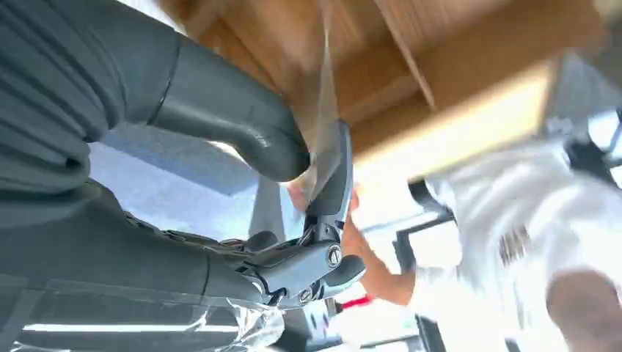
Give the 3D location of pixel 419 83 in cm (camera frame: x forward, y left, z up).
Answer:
(21.0, -7.2, 6.3)

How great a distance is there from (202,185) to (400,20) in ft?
6.59

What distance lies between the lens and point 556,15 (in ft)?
0.69

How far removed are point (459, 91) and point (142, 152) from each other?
69.69 inches

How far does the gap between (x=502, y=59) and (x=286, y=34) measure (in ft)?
0.50

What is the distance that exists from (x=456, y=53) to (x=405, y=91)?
6.0cm

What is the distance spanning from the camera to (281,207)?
5.203ft

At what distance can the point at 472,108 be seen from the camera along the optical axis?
8.71 inches

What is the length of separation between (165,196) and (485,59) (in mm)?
2170

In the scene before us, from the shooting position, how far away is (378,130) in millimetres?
246

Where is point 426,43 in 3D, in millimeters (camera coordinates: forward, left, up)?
(240, -87, 102)

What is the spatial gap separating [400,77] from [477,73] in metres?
0.06

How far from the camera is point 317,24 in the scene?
22.9 centimetres

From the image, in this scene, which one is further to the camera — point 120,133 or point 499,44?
point 120,133

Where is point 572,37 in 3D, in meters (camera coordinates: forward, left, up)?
(0.200, -0.166, 0.090)

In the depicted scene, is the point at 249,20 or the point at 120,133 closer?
the point at 249,20

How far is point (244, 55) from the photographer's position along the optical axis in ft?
0.76

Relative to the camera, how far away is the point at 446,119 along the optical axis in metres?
0.23

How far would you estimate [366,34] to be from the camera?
23.4 centimetres

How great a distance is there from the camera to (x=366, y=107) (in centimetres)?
22.7

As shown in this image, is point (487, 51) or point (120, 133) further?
point (120, 133)
